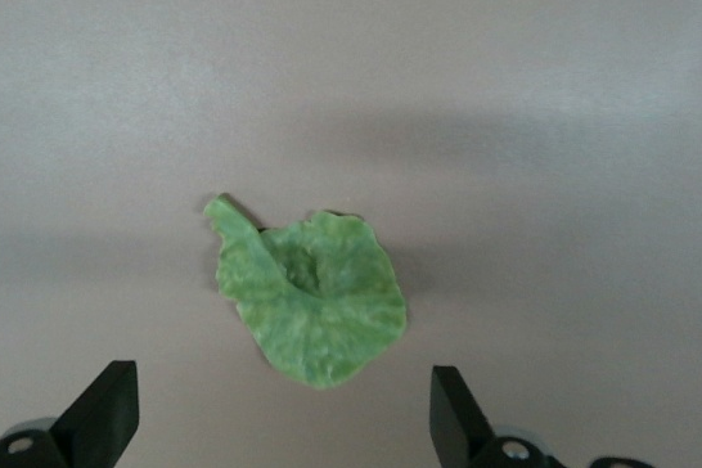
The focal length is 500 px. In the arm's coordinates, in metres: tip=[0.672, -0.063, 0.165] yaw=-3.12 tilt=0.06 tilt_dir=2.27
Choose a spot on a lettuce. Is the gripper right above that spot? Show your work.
Lettuce: pixel (310, 284)
Where the gripper would land: (290, 263)
Offset right in the image ≈ 0.013 m
Offset up in the image ≈ -0.015 m
Image right, in the arm's axes = (cos(yaw), sin(yaw)) = (cos(-3.12), sin(-3.12)) = (-1.000, -0.022)
Image up, in the arm's axes = (-sin(yaw), cos(yaw)) = (0.022, -1.000)
Move = offset right · image right + offset up · image up = 0.013 · (-1.000, -0.022) + (-0.015) · (0.022, -1.000) = (-0.013, 0.015) m
Goal = tip + move = (0.672, -0.063) + (-0.013, 0.015) = (0.659, -0.048) m
Distance to move = √((-0.013)² + 0.015²) = 0.01985 m
Lined up (within 0.02 m)? 0.01985 < 0.02, so yes
